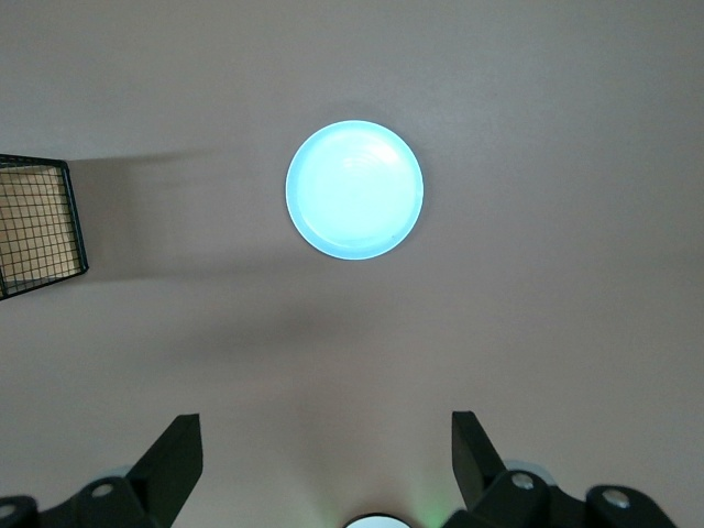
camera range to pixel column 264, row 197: 23.4 inches.
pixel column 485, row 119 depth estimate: 22.4 inches.
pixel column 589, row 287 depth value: 24.0 inches.
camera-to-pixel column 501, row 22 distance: 21.4 inches.
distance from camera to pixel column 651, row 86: 21.9 inches.
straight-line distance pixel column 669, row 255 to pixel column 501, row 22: 15.7 inches.
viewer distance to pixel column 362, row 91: 22.2 inches.
